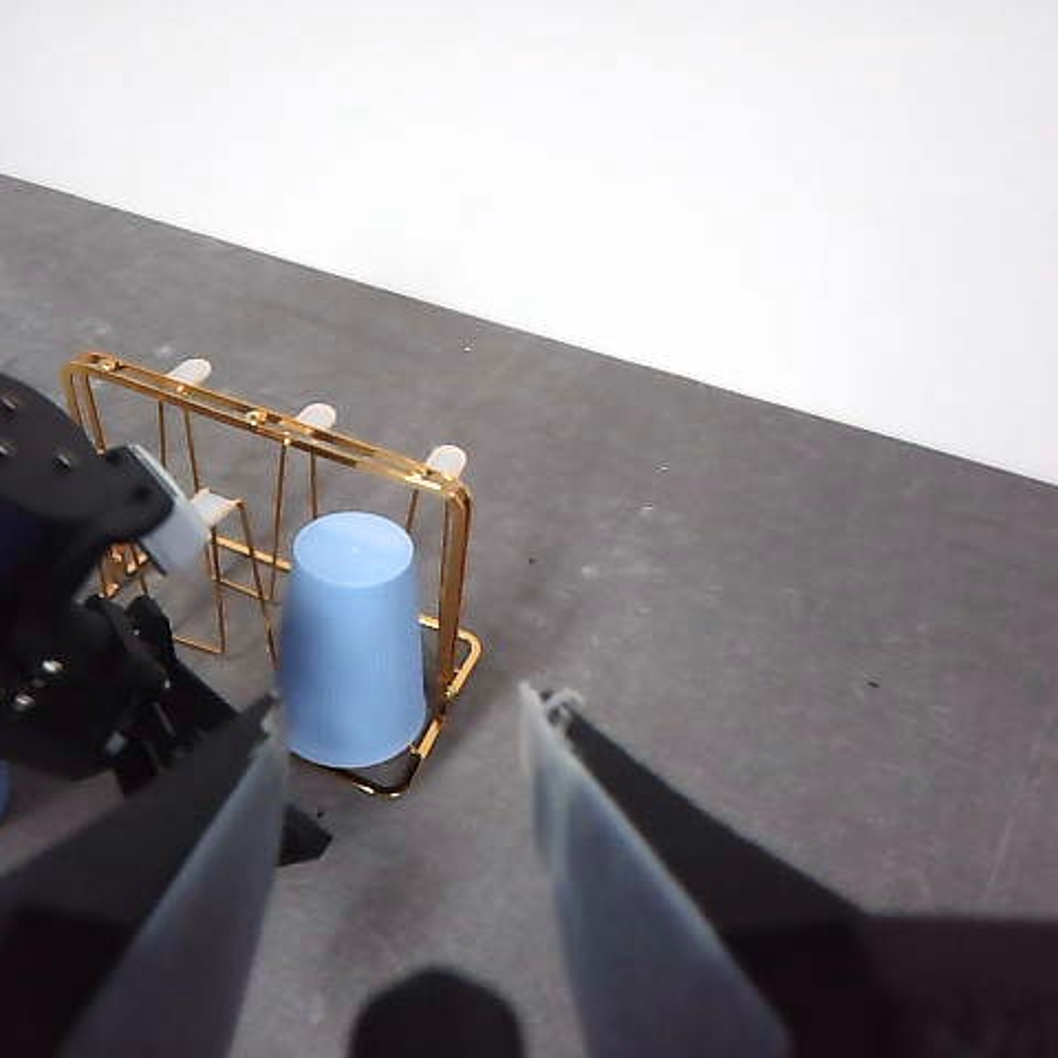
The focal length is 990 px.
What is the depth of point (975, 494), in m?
0.756
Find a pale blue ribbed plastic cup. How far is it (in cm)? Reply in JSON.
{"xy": [349, 638], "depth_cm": 44.7}
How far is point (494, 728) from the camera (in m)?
0.565
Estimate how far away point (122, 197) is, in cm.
99.5
